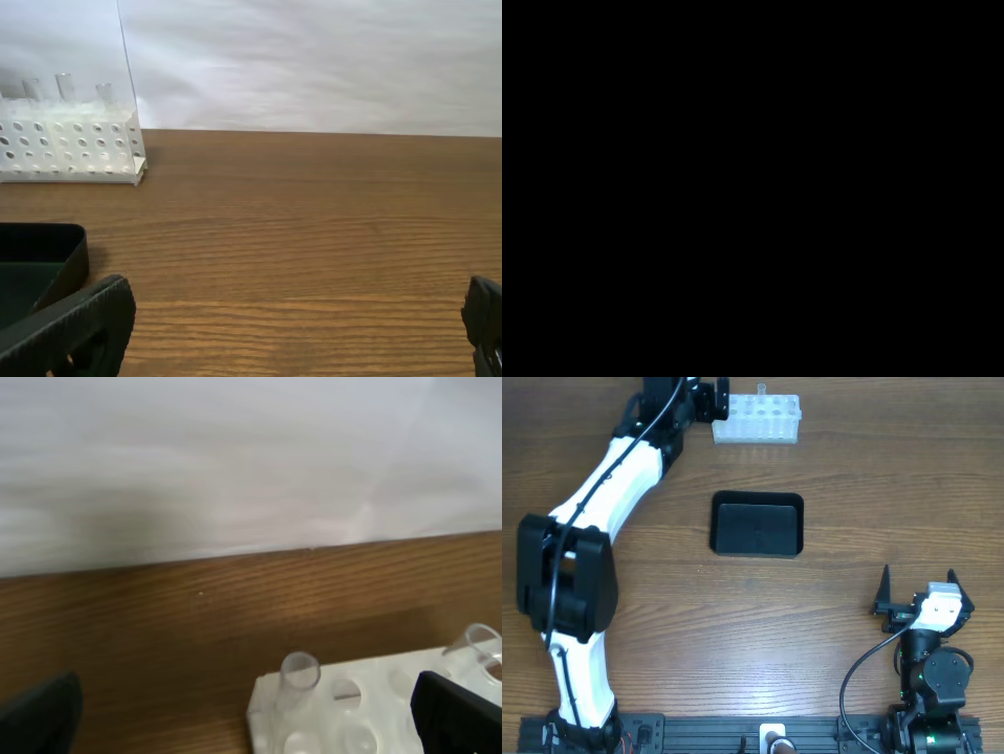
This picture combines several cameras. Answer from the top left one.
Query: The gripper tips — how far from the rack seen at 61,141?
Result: 443 millimetres
